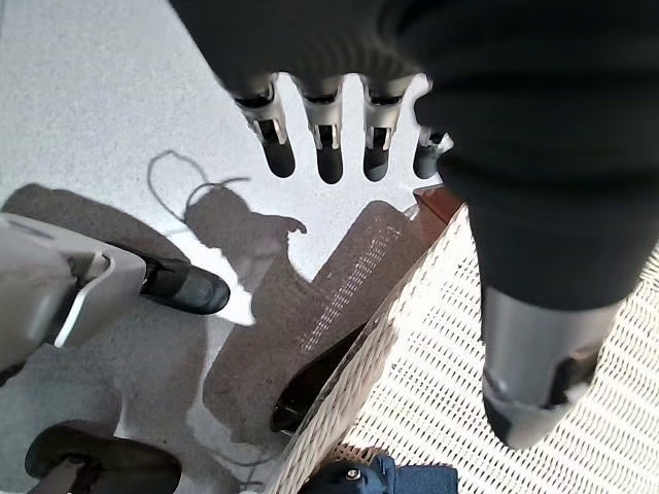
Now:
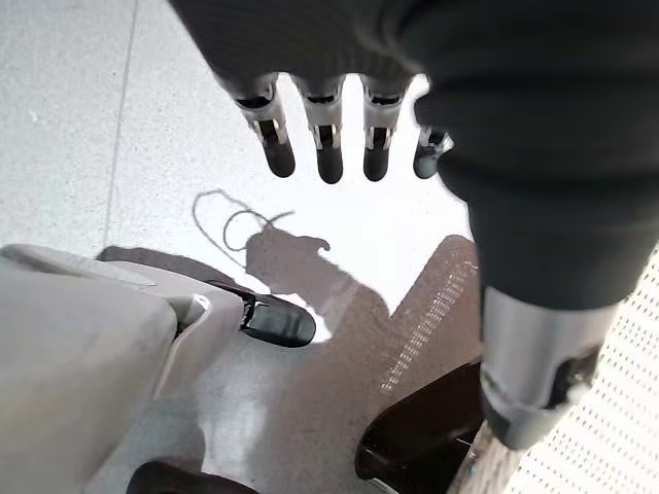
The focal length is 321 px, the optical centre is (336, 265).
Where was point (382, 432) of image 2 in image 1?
[298, 390]
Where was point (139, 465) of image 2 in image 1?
[39, 432]
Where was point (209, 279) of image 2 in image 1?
[111, 238]
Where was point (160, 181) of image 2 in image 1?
[49, 127]
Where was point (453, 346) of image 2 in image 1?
[372, 308]
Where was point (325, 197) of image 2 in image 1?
[244, 154]
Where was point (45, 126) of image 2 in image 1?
out of view
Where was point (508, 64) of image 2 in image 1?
on the gripper
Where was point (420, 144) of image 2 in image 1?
on the gripper
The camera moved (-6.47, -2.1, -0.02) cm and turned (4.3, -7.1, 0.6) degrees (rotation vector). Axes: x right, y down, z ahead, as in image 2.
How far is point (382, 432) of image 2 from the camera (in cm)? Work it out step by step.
In image 1: (298, 390)
Lens distortion: small
With the camera's turn undone = (298, 390) rotated by (-4.3, 7.1, -0.6) degrees = (339, 418)
Disparity in x = 339 - 382 = -43 px
Pixels from centre = 339 - 336 = 3 px
Depth = (focal length · move right - pixels from centre · move ahead) / disparity = (321 · (-6.47) - 3 · (-0.02)) / (-43) = (-2076.87 - (-0.06)) / (-43) = -2076.81 / (-43) = 48.3 cm
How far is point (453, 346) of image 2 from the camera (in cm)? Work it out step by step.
In image 1: (372, 308)
Lens distortion: small
With the camera's turn undone = (372, 308) rotated by (-4.3, 7.1, -0.6) degrees = (414, 333)
Disparity in x = 414 - 453 = -39 px
Pixels from centre = 414 - 336 = 78 px
Depth = (focal length · move right - pixels from centre · move ahead) / disparity = (321 · (-6.47) - 78 · (-0.02)) / (-39) = (-2076.87 - (-1.56)) / (-39) = -2075.31 / (-39) = 53.2 cm
